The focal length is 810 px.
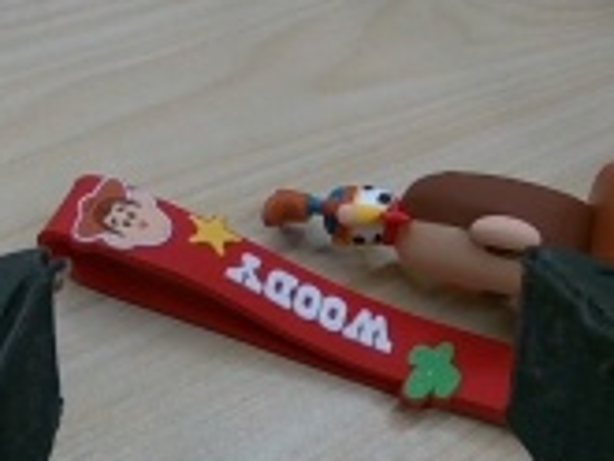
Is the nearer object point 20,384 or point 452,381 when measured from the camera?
point 20,384

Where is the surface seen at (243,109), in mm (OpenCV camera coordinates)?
(-16, -29, 196)

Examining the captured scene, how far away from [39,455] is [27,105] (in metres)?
0.114

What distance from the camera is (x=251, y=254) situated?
148mm

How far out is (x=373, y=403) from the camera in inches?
5.71

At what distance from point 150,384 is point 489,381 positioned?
0.060 m

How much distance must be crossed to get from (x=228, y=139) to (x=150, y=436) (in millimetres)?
79

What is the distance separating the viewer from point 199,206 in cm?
16.9

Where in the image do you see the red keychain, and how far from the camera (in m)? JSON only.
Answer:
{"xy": [280, 299], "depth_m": 0.146}

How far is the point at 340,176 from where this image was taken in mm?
186

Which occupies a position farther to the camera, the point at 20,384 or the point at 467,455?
the point at 467,455

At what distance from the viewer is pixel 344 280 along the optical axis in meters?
0.163

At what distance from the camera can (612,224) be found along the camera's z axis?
142 millimetres

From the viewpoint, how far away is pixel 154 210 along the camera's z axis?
0.485 feet

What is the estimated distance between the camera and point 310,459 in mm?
134

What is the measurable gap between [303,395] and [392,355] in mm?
18

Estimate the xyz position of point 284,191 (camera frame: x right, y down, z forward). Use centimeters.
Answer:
(-0.5, -0.8, 16.5)

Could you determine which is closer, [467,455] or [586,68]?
[467,455]
